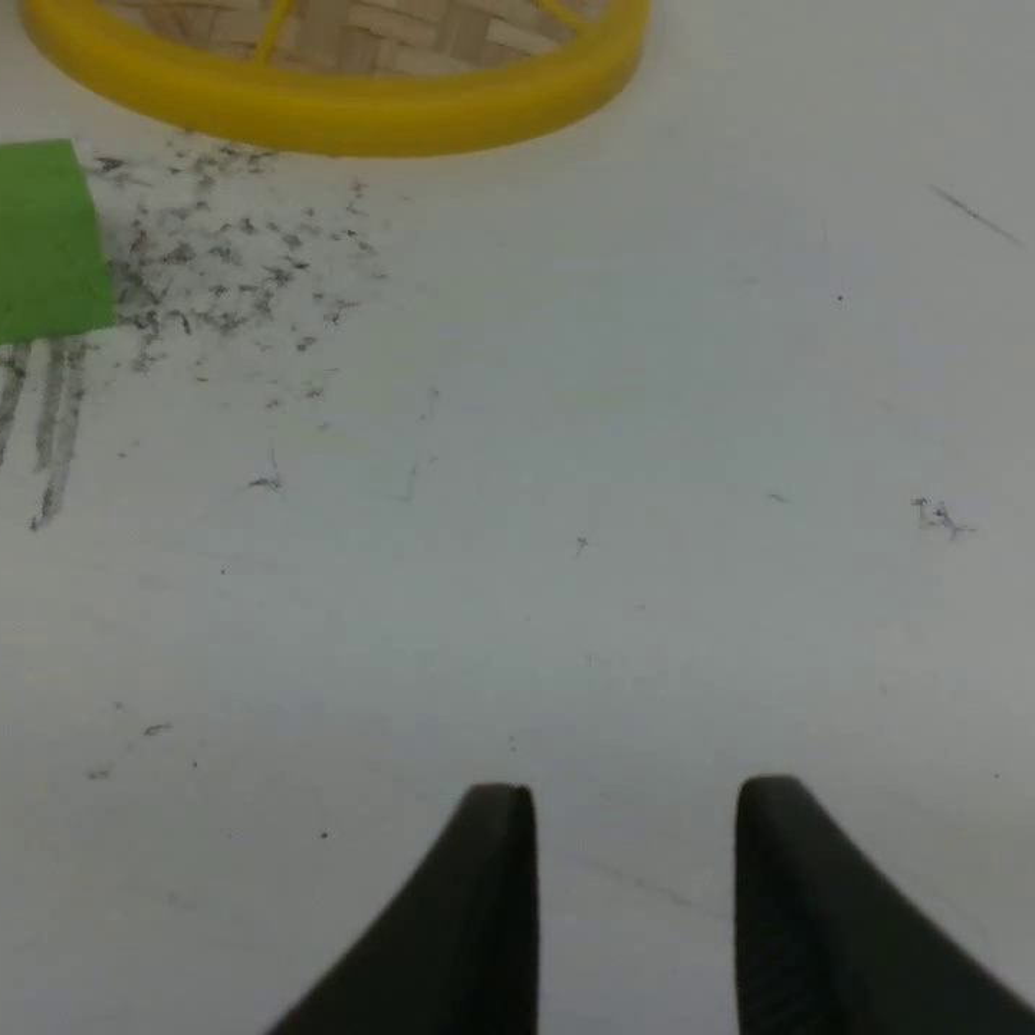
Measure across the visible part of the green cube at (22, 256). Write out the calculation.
True span ~ 3.9 cm
Opposite edges: (0, 145), (39, 338)
Span in pixels = sqrt((39 - 0)**2 + (338 - 145)**2) = 197 px
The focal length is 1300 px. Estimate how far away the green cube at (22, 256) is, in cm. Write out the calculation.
Depth = focal length * true span / span in pixels = 1300 * 3.9 / 197 = 25.7 cm
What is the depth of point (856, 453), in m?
0.277
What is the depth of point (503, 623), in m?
0.232
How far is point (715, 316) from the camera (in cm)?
30.5
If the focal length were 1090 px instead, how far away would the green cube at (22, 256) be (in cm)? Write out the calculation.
Depth = focal length * true span / span in pixels = 1090 * 3.9 / 197 = 21.6 cm
